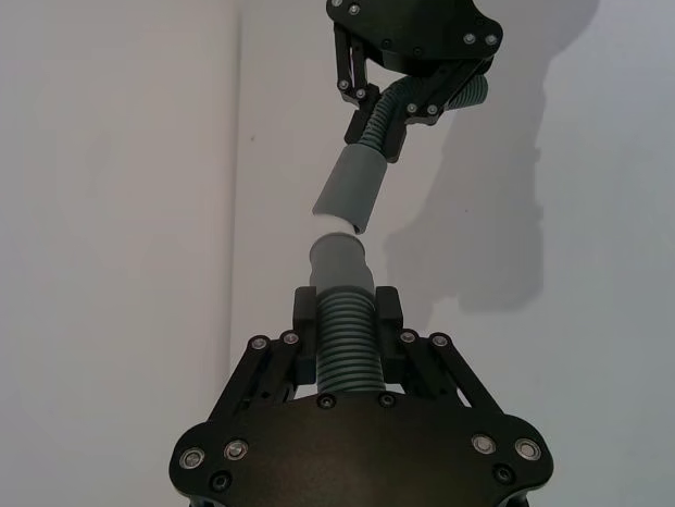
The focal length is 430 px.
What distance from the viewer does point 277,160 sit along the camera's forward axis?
48.7 centimetres

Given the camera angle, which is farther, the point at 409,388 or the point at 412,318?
the point at 412,318

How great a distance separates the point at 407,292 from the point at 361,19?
185mm

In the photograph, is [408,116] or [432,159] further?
[432,159]

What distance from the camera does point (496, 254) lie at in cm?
29.1

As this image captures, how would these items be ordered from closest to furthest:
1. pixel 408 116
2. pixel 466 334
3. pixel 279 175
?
pixel 408 116 → pixel 466 334 → pixel 279 175

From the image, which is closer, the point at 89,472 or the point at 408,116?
the point at 408,116

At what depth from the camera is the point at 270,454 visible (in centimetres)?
9.6

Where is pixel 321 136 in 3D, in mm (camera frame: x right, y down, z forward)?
(-18, -126, 460)

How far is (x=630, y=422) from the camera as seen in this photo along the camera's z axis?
224 millimetres

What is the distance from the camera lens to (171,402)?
404 millimetres

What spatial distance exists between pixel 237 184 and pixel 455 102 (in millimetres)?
353

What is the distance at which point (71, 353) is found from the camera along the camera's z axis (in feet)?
1.140

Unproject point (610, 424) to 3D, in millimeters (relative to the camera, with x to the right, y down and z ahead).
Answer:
(146, 91, 227)

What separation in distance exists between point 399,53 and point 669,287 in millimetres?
191

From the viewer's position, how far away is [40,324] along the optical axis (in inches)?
13.16

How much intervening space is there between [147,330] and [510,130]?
36.8cm

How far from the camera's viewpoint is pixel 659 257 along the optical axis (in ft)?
0.784

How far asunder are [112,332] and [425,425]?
357 millimetres

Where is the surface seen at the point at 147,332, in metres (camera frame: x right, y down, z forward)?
(-0.183, 0.076, 0.409)

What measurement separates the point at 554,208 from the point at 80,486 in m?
0.410

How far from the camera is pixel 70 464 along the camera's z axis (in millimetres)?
330

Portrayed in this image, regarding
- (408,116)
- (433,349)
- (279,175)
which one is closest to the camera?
(433,349)
